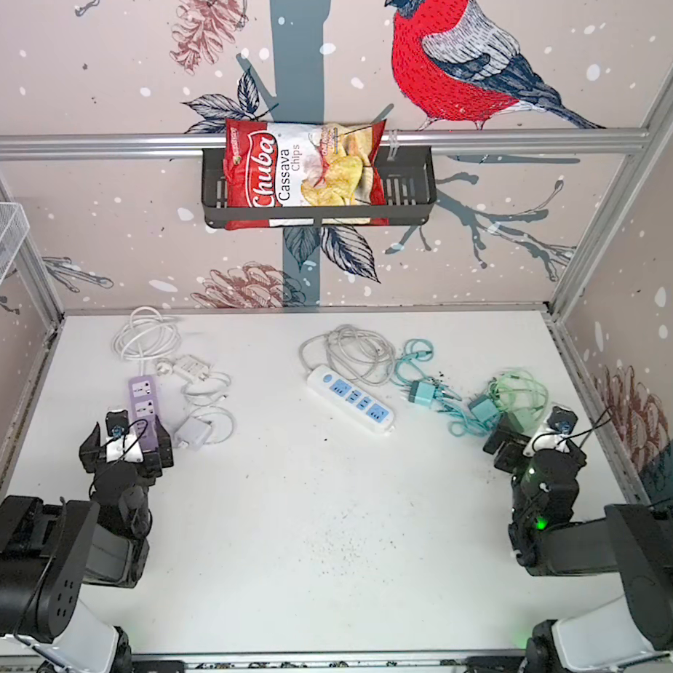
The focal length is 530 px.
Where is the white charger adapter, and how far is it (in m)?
(192, 364), 1.111 m
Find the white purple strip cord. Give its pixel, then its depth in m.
(153, 337), 1.191 m
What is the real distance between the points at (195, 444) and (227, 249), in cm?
45.1
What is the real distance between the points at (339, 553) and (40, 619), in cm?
53.4
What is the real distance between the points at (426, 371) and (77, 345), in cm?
77.4
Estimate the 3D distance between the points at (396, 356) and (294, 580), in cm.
52.2
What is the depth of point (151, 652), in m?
0.779
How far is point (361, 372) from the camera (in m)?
1.128
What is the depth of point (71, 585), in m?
0.486
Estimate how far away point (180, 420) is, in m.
1.041
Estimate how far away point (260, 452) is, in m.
1.007
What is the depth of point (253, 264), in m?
1.214
